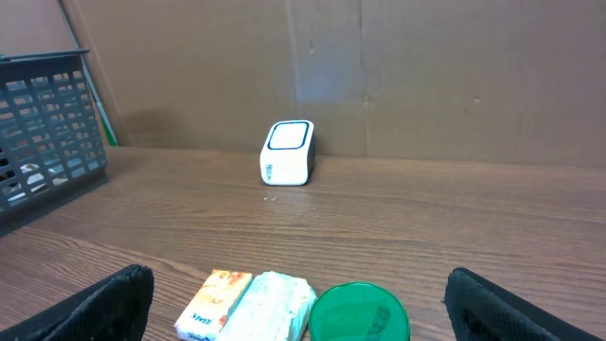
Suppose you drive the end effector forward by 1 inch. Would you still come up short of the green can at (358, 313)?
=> Yep
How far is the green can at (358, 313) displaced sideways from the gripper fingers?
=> Right 1.5 inches
